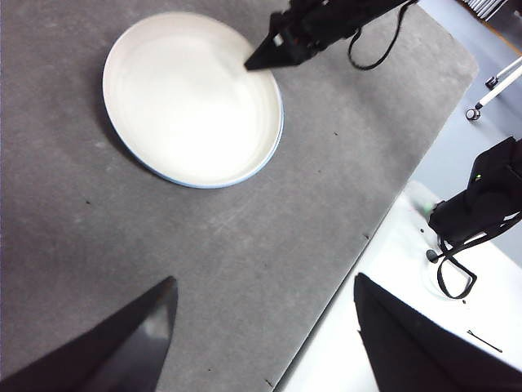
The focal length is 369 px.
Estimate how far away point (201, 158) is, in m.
0.44
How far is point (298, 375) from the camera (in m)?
0.37
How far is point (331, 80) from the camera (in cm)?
60.8
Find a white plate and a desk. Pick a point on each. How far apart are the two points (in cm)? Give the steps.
White plate: at (189, 98), depth ≈ 47.2 cm
Desk: at (245, 246), depth ≈ 41.2 cm
Difference across the image ≈ 19.5 cm
Depth difference = 47.2 - 41.2 = 6.0 cm
Distance = sqrt(difference across the image^2 + depth difference^2) = sqrt(19.5^2 + 6.0^2) = 20.4 cm
